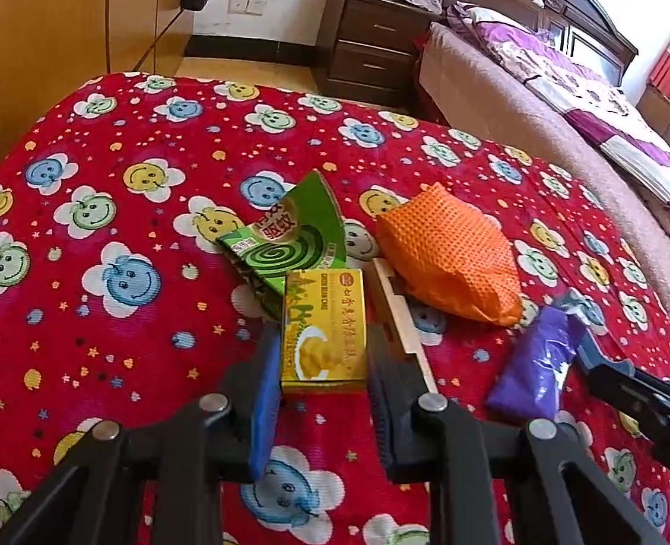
> What distance is the surface at column 466, row 332 from the camera at? No need to be exact.
Around 18 cm.
> Tell me whether the surface at column 497, row 135 is closer to the camera than the yellow box located at column 324, row 332. Yes or no?
No.
> Depth reading at the surface at column 208, row 284? No need to be exact.
Around 16 cm.
> Say whether the surface at column 55, row 142 sits closer to the lens than the surface at column 524, row 392 does. Yes or no?
No.
> Estimate how far from the lens the surface at column 59, row 201 is. No need to be exact.
Around 16 cm.
> What's the distance to the surface at column 583, row 368 from the camera position? No need to be exact.
Around 18 cm.
